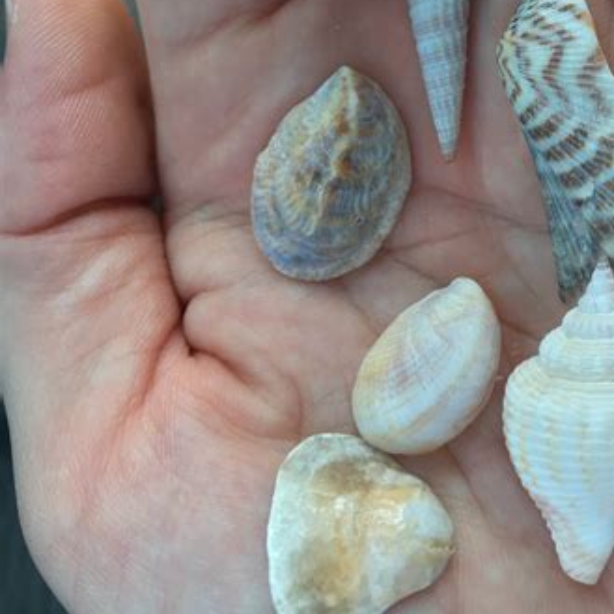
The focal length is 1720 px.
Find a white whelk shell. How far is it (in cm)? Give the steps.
Position in the image: (590, 422)
Edges: (575, 579), (605, 262)
Size in pixels = √((605 - 575)² + (579 - 262)²) = 318 px
Actual size ≈ 3.8 cm
Depth = focal length · actual size / size in pixels = 1720 · 3.8 / 318 = 20.6 cm
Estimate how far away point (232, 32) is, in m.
0.229
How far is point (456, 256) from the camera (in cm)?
22.4
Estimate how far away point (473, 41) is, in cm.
22.8
